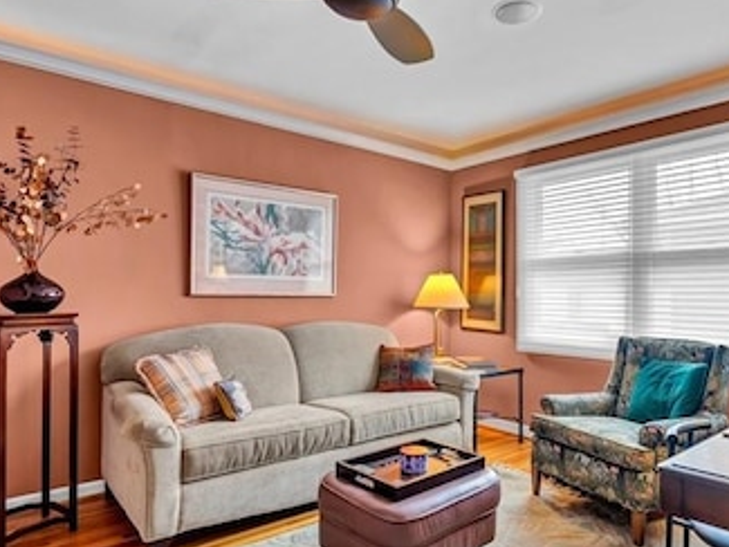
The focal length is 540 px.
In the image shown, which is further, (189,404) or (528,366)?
(528,366)

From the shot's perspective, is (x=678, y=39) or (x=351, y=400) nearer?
(x=678, y=39)

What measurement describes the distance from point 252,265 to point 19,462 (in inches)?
69.3

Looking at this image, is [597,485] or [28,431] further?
[28,431]

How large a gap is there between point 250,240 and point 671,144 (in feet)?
9.69

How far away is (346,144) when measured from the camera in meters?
4.45

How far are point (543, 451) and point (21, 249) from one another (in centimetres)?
294

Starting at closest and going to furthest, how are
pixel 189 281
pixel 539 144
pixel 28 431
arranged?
pixel 28 431 → pixel 189 281 → pixel 539 144

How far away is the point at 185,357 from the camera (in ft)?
10.5

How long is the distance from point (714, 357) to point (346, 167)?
295cm

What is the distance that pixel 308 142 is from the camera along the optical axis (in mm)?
4242

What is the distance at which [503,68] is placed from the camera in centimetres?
327

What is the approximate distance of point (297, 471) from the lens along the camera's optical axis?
9.58 feet

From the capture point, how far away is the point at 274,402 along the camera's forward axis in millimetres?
3570

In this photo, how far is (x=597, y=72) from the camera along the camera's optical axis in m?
3.27

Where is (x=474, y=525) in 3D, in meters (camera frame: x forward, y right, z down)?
(2.31, 0.49, 1.11)

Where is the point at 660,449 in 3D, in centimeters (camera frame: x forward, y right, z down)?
(238, 138, 82)

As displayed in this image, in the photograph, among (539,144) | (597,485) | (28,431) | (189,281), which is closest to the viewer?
(597,485)

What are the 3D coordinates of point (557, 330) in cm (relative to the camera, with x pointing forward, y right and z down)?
(423, 157, 47)

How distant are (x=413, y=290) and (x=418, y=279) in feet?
0.38

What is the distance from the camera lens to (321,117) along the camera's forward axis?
4.24 metres

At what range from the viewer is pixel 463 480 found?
2.36 m

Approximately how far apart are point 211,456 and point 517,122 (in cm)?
334
